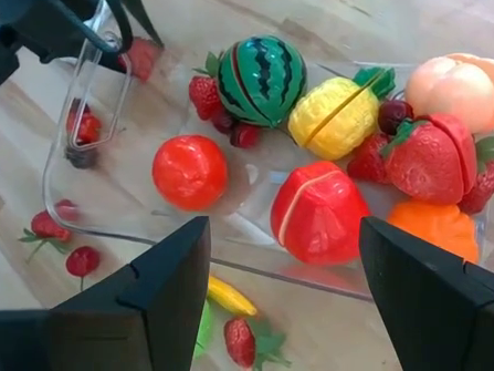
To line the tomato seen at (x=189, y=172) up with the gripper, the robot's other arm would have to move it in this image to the right.
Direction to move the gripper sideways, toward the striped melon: left.
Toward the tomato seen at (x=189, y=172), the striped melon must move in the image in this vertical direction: down.
